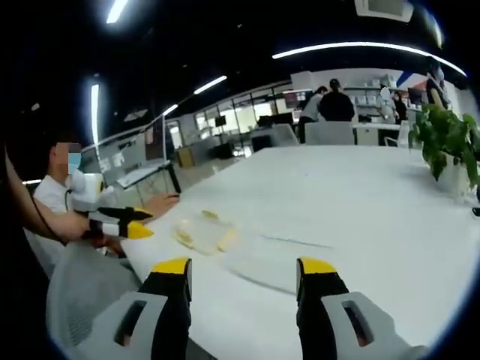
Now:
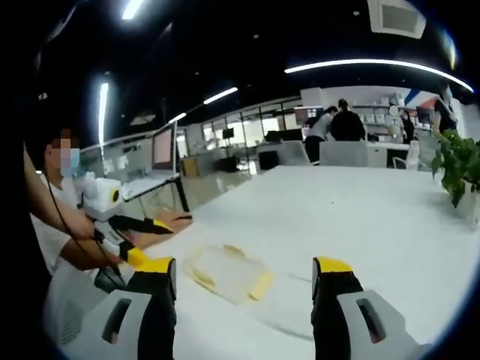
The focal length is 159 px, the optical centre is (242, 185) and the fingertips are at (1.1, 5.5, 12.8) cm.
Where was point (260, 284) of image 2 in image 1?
[226, 238]
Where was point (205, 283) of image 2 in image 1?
[184, 242]
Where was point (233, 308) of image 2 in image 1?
[205, 259]
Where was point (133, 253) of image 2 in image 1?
[132, 226]
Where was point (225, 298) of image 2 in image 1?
[200, 251]
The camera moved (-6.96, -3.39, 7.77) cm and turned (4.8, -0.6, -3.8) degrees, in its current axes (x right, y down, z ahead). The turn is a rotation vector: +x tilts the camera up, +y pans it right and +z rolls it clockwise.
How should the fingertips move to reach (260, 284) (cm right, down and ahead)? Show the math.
Match in image 1: (226, 238)
Lens distortion: too large to triangulate
Depth ≈ 25.0 cm
Right of the camera ≈ 3.3 cm
Down from the camera ≈ 18.1 cm
Offset = (right, down, depth) - fingertips = (3.3, 18.1, 25.0) - (1.1, 5.5, 12.8) = (2.2, 12.6, 12.2) cm
If I closed now, would that point be between the fingertips? no
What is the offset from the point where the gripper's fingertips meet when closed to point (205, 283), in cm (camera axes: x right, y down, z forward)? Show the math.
Match in image 1: (184, 242)
Lens distortion: too large to triangulate
Depth ≈ 25.5 cm
Right of the camera ≈ -7.2 cm
Down from the camera ≈ 18.8 cm
Offset = (right, down, depth) - fingertips = (-7.2, 18.8, 25.5) - (1.1, 5.5, 12.8) = (-8.3, 13.3, 12.7) cm
If I closed now, would that point be between the fingertips? no
